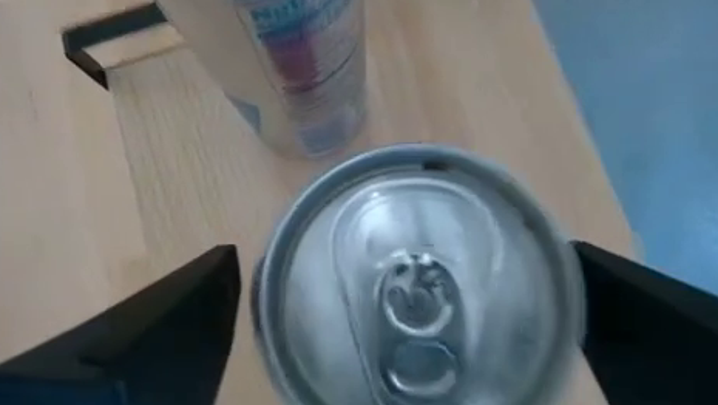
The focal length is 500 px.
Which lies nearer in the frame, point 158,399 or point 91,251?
point 158,399

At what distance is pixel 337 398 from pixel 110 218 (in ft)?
1.040

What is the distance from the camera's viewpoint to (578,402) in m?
0.193

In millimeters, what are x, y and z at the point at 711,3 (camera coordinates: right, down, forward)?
(721, -407, 1037)

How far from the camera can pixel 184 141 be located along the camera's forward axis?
21.6 cm

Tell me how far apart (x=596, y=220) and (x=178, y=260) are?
17.1cm

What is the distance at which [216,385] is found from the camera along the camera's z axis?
0.094 m

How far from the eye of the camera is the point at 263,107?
151 millimetres

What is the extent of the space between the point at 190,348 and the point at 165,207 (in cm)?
14.3

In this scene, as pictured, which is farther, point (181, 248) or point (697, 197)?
point (697, 197)

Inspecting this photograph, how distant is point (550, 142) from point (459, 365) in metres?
0.143

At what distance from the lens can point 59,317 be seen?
0.345m

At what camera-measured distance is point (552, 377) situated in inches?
3.63

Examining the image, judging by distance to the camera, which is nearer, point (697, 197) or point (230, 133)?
point (230, 133)

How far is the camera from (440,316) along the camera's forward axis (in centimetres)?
9.5

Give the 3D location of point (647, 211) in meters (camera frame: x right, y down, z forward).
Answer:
(0.546, 0.016, 0.965)

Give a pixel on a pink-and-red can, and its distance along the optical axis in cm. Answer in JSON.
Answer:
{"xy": [417, 303], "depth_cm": 9.6}

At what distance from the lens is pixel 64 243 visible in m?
0.356
